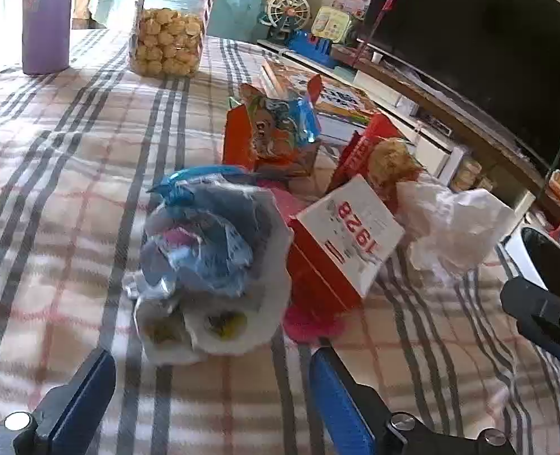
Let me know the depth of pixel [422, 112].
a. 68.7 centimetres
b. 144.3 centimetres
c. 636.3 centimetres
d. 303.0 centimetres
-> b
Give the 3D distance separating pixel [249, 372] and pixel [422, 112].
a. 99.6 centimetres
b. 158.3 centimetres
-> b
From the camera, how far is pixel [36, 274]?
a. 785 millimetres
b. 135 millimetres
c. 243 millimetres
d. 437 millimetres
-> b
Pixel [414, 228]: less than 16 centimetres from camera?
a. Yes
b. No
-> b
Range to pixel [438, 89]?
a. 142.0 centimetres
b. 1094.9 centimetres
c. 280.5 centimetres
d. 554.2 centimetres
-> a
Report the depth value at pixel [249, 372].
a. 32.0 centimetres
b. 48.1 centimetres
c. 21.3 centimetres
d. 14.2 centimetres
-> d
